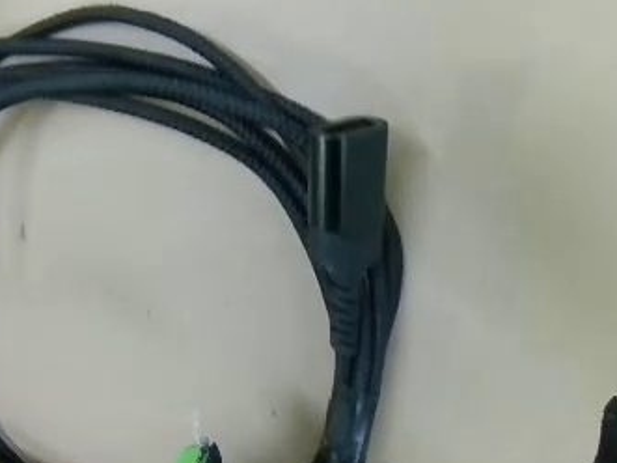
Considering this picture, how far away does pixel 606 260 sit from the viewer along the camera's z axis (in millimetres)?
166

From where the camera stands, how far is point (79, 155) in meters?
0.179

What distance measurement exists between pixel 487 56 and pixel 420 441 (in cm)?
10.8

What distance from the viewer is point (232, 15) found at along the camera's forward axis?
6.46 inches

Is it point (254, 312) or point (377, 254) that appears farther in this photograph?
point (254, 312)

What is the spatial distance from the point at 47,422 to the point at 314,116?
131mm

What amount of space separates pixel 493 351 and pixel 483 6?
0.090 m

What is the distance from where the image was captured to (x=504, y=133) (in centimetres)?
16.2

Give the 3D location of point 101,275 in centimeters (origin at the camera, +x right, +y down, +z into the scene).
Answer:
(-5.9, 1.2, 18.7)

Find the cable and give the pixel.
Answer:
(358,322)

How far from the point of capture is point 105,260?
186 millimetres

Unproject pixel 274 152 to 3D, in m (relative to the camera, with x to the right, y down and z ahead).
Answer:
(-0.008, -0.020, 0.166)

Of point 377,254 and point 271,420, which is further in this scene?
point 271,420

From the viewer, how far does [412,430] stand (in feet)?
0.610

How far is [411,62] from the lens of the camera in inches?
6.34

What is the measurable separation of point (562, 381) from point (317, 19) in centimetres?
11.7

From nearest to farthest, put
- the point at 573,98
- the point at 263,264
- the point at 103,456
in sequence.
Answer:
the point at 573,98 → the point at 263,264 → the point at 103,456

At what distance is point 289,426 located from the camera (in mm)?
191
